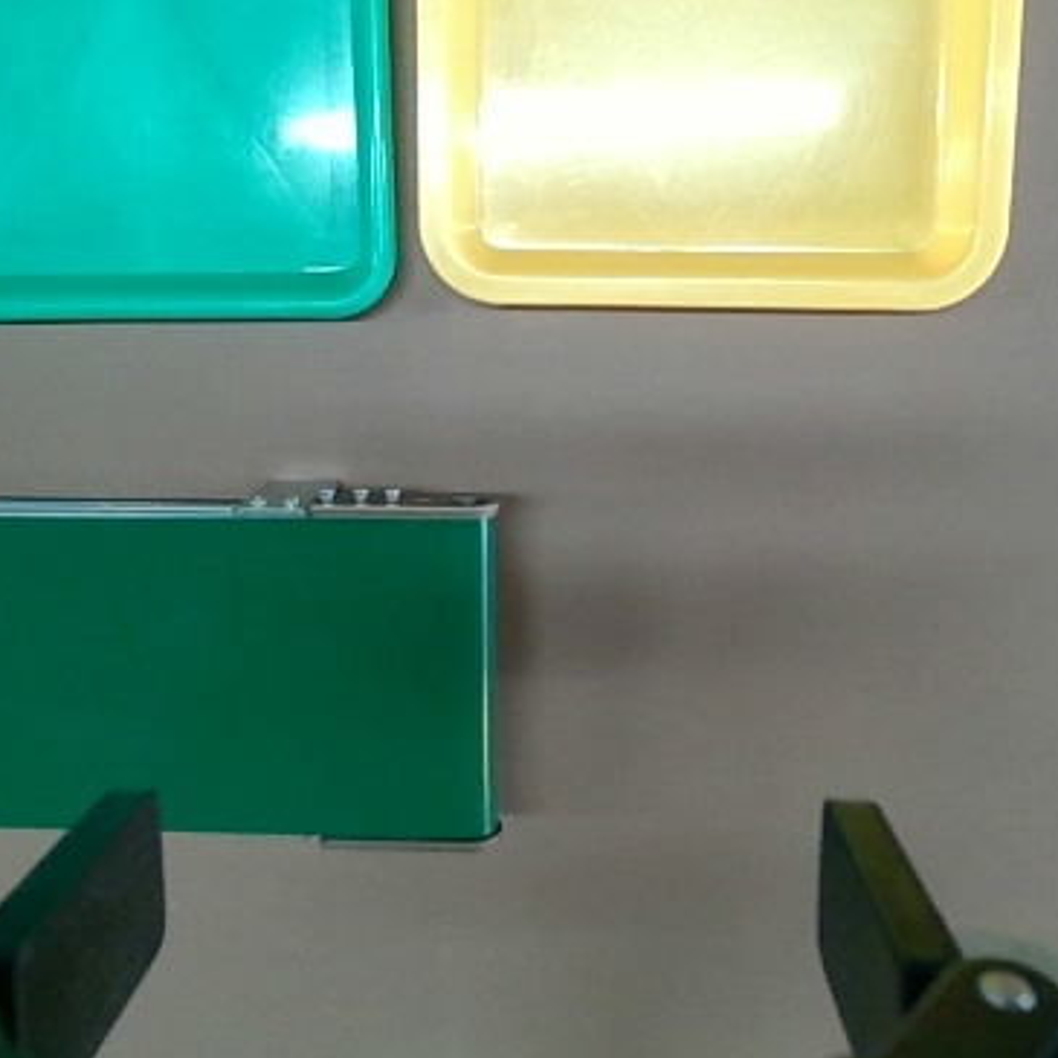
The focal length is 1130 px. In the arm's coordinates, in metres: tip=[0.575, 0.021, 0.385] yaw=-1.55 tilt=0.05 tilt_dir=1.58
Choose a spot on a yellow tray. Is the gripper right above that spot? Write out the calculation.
Yellow tray: at (723, 7)
Spot straight below the gripper: (583, 450)
Gap right in the picture ~ 0.066 m
Gap up in the picture ~ 0.207 m
Picture right, in the arm's axes = (cos(yaw), sin(yaw)) = (cos(-1.55), sin(-1.55)) = (0.021, -1.000)
Picture up, in the arm's axes = (-sin(yaw), cos(yaw)) = (1.000, 0.021)
Move = gap right * picture right + gap up * picture up = 0.066 * (0.021, -1.000) + 0.207 * (1.000, 0.021) = (0.208, -0.062) m
New position = tip + move = (0.575, 0.021) + (0.208, -0.062) = (0.783, -0.041) m
Length of the move = sqrt(0.208**2 + (-0.062)**2) = 0.217 m
Lined up (within 0.02 m)? 0.217 >= 0.02, so no
